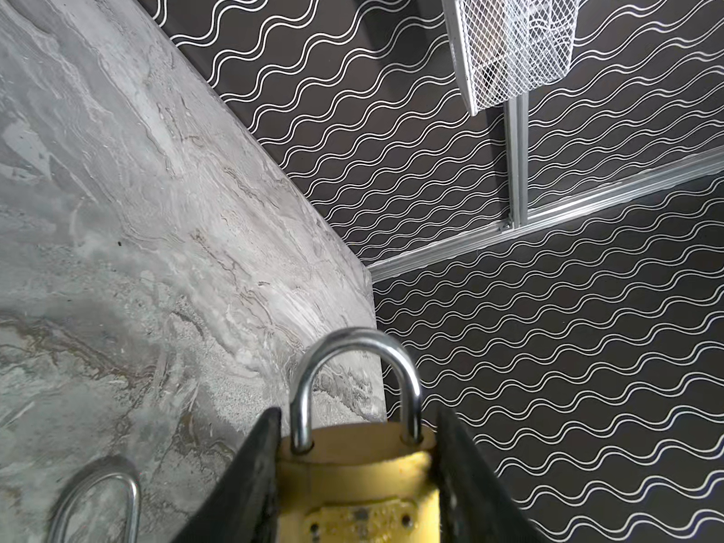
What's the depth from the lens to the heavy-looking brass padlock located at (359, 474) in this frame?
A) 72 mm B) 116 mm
A) 72 mm
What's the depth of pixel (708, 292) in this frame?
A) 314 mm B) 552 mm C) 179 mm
B) 552 mm
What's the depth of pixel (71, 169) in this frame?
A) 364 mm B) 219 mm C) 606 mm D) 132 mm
B) 219 mm
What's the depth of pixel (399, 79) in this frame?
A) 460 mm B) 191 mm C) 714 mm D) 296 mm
A) 460 mm
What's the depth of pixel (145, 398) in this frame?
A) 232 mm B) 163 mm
A) 232 mm
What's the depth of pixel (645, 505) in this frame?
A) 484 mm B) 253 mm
A) 484 mm
